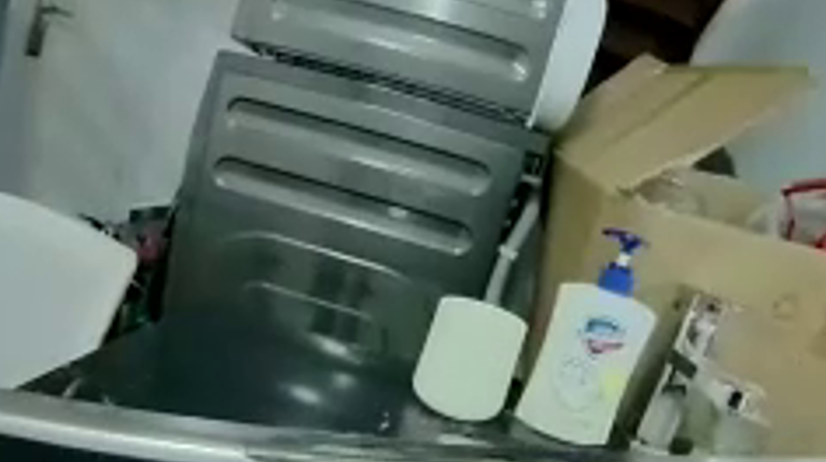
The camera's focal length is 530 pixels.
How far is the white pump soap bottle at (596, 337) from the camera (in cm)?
50.2
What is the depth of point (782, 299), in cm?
51.5
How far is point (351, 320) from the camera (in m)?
0.839
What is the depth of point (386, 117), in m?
0.767
